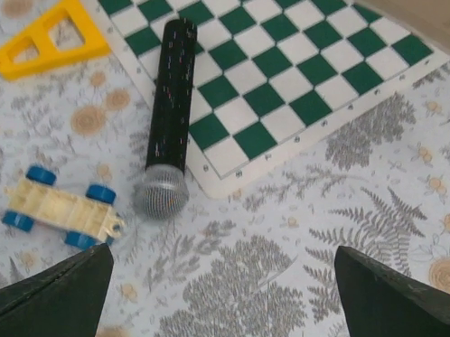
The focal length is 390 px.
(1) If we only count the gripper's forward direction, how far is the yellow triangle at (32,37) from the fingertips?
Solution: approx. 36.5 cm
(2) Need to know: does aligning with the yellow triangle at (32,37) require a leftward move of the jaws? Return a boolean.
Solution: true
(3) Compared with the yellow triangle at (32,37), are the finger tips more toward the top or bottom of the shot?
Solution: bottom
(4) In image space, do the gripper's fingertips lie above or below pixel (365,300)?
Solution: above
